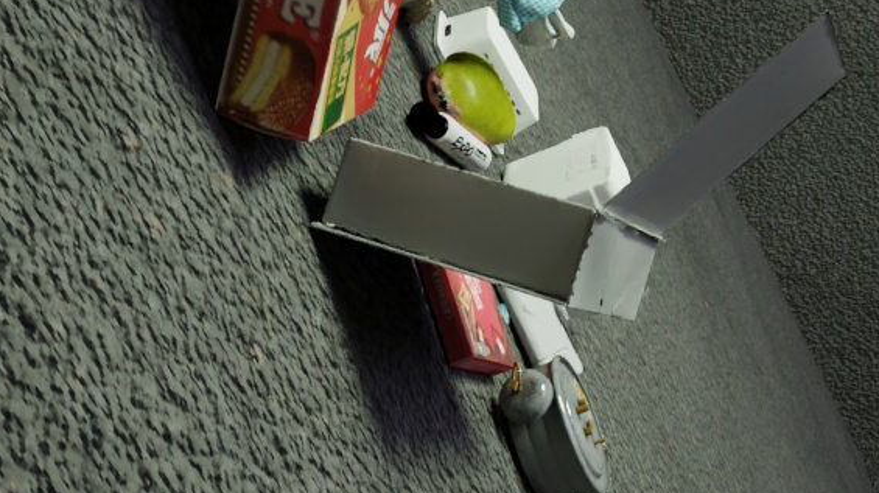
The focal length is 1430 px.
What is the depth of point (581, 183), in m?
1.212
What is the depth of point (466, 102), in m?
1.171
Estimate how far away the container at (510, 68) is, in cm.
130.7
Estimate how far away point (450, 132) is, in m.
1.123
